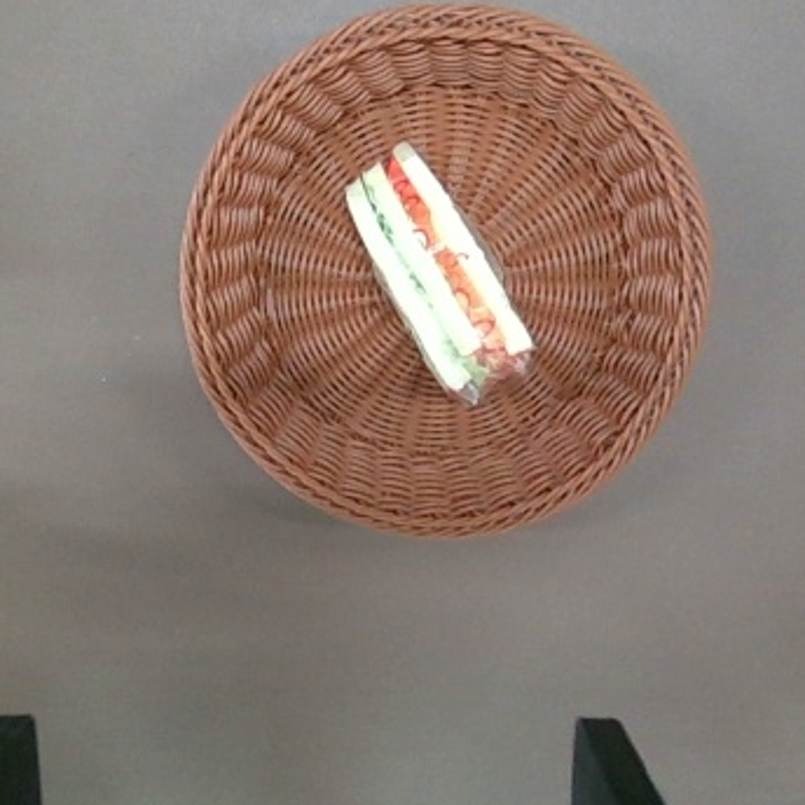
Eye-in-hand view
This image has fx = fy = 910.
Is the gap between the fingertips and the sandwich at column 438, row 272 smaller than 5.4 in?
nope
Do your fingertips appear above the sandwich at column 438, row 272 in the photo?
nope
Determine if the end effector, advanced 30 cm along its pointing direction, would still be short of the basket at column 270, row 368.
yep
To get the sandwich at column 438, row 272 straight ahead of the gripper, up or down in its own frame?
up
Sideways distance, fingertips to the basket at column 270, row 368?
0.053 m left
